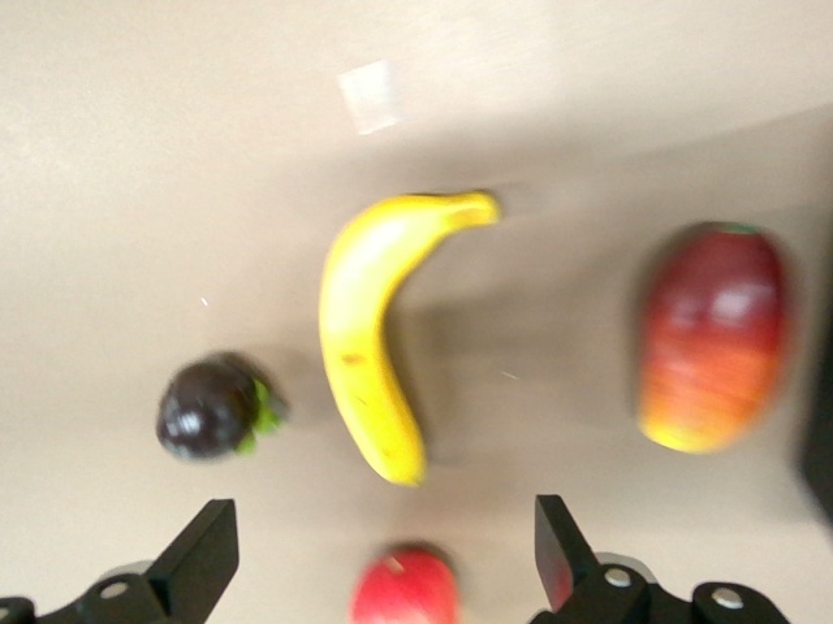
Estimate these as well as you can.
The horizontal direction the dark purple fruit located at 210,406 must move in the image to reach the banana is right.
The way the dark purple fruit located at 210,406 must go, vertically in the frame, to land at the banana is up.
